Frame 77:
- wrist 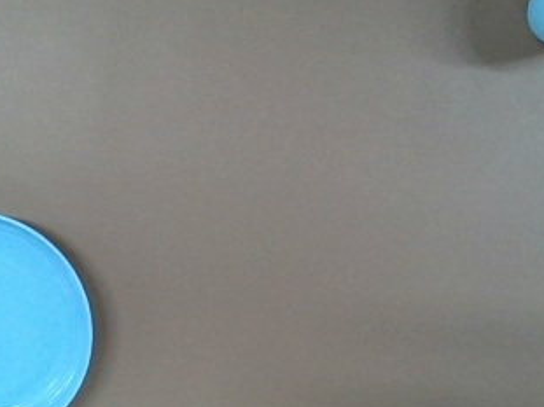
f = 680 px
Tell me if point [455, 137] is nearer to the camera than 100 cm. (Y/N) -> Y
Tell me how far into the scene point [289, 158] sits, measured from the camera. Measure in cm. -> 55.7 cm
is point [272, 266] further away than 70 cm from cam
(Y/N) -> N
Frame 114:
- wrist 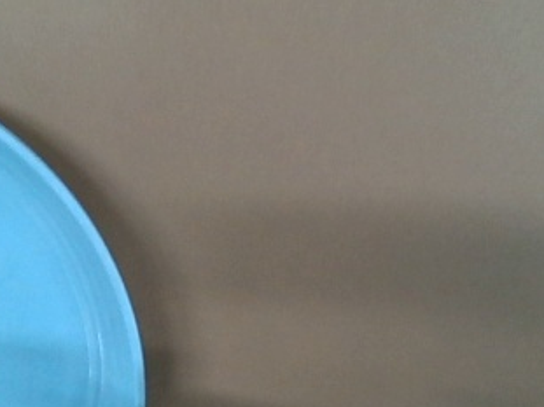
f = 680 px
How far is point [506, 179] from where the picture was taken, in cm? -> 21.9 cm
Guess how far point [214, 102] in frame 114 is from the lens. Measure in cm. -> 20.8 cm
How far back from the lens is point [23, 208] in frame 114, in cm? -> 20.4 cm
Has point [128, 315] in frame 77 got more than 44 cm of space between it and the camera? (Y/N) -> Y
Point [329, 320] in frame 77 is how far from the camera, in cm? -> 57.0 cm
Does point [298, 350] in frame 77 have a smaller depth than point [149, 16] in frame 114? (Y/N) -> N
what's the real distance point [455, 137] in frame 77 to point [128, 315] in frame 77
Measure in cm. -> 30.6 cm
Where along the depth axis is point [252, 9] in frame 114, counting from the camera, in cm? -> 20.4 cm
